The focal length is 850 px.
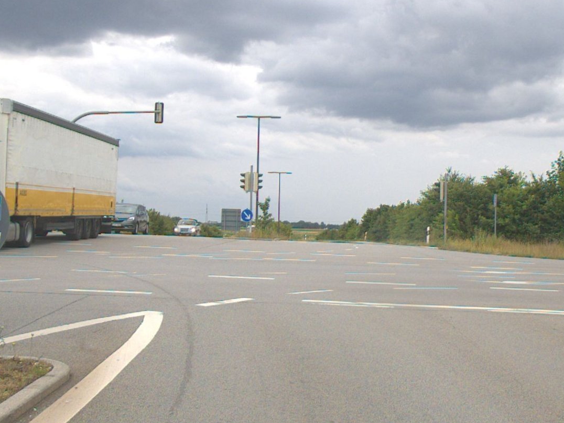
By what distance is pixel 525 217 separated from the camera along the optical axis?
46761mm

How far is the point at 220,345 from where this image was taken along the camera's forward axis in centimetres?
945

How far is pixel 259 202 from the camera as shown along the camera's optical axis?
4794 cm

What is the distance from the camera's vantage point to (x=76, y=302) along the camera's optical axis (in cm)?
1261

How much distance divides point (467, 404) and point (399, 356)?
230 cm

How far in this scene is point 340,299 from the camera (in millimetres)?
14454

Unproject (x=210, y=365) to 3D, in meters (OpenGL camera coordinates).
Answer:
(-0.68, -1.42, -8.21)

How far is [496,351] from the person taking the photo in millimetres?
9504

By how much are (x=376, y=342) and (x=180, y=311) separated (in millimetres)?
3325

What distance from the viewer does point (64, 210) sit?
2943cm

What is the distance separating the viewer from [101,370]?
782 centimetres

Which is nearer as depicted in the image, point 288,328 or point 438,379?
point 438,379

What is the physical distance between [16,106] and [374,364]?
18.5m

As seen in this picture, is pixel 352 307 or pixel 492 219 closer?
pixel 352 307

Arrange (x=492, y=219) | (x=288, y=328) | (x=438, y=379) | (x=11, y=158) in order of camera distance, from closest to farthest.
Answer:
(x=438, y=379) → (x=288, y=328) → (x=11, y=158) → (x=492, y=219)

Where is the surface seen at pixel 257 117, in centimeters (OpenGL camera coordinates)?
(-141, 517, -4912)

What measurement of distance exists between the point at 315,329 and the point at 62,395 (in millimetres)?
4538

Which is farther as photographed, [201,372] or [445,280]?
[445,280]

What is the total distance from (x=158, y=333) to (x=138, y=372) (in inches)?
87.5

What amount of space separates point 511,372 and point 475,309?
17.2 feet

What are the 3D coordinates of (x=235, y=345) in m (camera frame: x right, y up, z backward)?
(-0.52, -1.42, -9.47)

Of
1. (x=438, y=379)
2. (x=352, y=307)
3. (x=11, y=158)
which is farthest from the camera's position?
(x=11, y=158)

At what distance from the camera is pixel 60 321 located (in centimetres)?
1079
